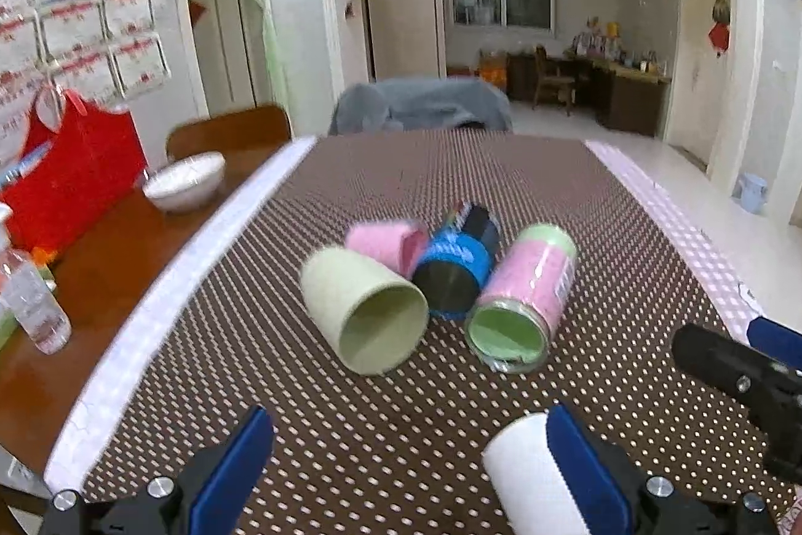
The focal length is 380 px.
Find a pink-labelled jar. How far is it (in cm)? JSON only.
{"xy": [512, 325], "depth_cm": 27.7}
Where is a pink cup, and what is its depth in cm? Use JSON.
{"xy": [395, 245], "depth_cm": 34.2}
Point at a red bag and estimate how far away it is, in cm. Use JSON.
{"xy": [101, 178], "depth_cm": 64.5}
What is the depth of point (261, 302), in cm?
37.6
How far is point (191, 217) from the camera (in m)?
0.557
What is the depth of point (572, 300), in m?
0.351
